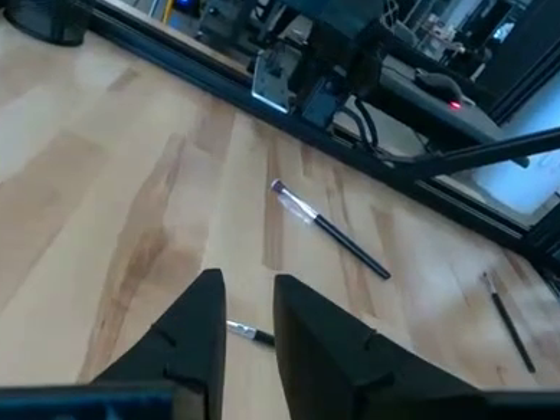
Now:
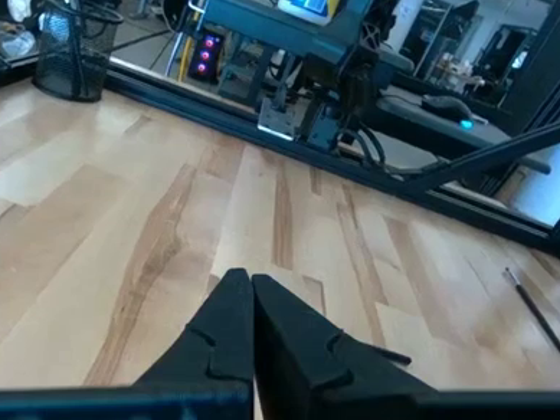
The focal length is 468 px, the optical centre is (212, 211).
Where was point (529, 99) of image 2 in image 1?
[505, 75]
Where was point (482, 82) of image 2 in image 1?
[462, 50]
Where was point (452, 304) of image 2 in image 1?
[434, 313]
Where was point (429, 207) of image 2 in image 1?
[414, 197]
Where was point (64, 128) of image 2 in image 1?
[39, 80]
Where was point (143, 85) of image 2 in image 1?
[131, 31]
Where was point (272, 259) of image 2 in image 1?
[263, 258]
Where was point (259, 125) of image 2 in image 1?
[253, 92]
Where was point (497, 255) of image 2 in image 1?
[474, 254]
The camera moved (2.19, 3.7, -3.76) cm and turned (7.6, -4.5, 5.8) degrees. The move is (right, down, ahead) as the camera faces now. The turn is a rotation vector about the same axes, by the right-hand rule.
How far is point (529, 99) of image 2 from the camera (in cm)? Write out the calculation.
In image 1: (505, 75)
Lens distortion: small
Corrected for the turn = (505, 75) rotated by (-7.6, 4.5, -5.8) degrees = (535, 104)
Shift in x = 535 − 529 = 6 px, too small to triangulate
Depth ≈ 353.4 cm
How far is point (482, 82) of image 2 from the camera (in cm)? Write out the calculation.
In image 1: (462, 50)
Lens distortion: small
Corrected for the turn = (462, 50) rotated by (-7.6, 4.5, -5.8) degrees = (485, 85)
Shift in x = 485 − 482 = 3 px, too small to triangulate
Depth ≈ 420.8 cm
